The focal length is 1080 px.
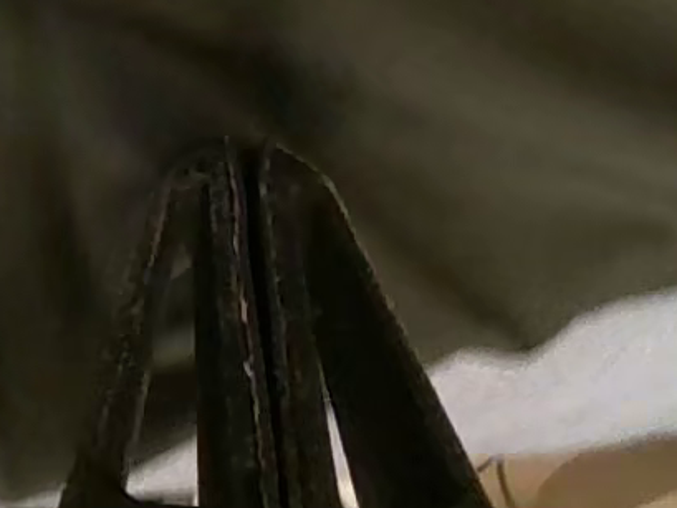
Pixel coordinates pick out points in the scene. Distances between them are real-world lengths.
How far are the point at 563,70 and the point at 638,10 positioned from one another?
0.012m

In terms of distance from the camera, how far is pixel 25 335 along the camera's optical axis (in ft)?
0.421

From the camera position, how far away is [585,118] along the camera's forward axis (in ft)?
0.515

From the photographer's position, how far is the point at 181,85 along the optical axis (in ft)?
0.412

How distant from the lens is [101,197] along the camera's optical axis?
125 mm

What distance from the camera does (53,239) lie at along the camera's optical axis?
0.412ft

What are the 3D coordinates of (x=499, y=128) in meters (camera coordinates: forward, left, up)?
(0.152, -0.021, 0.017)

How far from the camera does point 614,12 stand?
5.82 inches

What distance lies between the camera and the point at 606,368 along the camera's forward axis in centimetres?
25.6

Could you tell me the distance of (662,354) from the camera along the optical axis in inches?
10.34

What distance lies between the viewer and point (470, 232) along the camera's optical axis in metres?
0.166

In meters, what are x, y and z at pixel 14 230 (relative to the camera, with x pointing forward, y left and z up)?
(0.123, 0.038, 0.003)

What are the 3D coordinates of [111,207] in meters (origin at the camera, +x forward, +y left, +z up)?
(0.127, 0.027, 0.006)
